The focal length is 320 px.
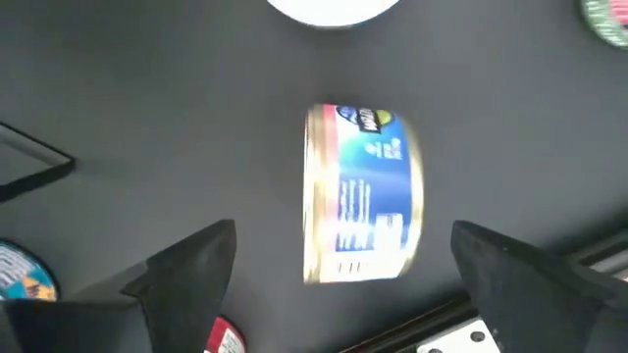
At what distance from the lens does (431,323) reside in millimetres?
215

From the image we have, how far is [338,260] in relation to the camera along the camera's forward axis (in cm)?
11.5

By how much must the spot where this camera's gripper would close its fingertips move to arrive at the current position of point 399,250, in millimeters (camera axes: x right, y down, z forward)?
(21, 8, 8)

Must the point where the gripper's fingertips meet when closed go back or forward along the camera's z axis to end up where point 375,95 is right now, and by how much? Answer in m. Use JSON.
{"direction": "forward", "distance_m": 0.068}

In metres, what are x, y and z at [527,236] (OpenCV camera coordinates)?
(0.135, 0.037, 0.200)

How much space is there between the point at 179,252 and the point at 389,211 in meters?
0.070

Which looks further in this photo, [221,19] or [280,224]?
[280,224]

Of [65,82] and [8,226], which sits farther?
[8,226]

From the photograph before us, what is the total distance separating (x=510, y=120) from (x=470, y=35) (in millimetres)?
52

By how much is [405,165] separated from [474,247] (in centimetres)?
3.6

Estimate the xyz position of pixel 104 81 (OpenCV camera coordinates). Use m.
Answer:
(-0.123, -0.056, 0.184)

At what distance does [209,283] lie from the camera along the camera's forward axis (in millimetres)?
88

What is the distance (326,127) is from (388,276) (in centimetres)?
6.3

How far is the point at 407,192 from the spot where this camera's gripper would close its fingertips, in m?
0.027

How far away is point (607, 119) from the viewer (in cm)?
17.3

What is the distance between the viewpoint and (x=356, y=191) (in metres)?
0.111

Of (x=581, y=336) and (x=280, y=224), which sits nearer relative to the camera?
(x=581, y=336)

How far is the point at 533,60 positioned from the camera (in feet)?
0.542

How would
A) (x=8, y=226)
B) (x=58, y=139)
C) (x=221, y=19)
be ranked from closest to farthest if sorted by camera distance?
1. (x=221, y=19)
2. (x=58, y=139)
3. (x=8, y=226)

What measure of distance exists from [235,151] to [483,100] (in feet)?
0.475

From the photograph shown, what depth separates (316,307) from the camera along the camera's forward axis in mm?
228

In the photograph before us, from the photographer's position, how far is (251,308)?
0.762 feet

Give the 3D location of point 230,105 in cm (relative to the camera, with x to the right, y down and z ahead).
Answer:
(-4.9, -4.2, 18.4)

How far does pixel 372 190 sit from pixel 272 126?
0.094 meters

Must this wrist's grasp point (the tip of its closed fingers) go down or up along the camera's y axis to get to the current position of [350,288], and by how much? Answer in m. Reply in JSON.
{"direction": "down", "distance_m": 0.059}

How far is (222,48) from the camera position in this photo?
0.174m

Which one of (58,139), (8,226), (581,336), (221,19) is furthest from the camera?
(8,226)
